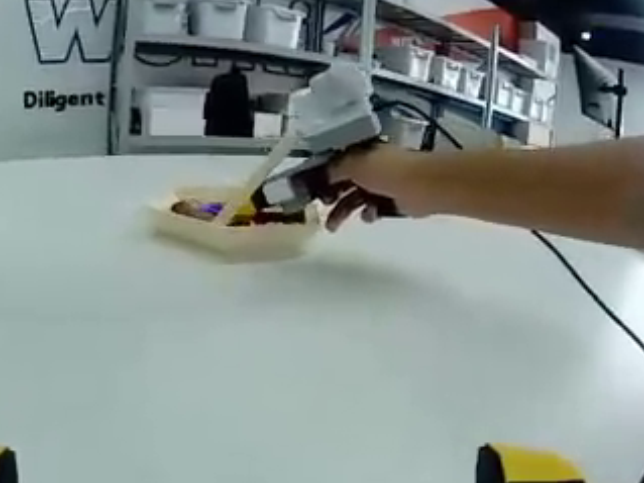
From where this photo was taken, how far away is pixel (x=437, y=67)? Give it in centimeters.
About 312.8 centimeters from the camera.

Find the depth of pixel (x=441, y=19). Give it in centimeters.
Its depth is about 294.2 centimeters.

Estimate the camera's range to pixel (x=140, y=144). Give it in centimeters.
Roughly 209.7 centimeters.

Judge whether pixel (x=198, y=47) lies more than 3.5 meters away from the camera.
No

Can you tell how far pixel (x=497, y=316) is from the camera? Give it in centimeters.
It's roughly 39.6 centimeters from the lens.

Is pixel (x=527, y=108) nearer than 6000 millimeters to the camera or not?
Yes

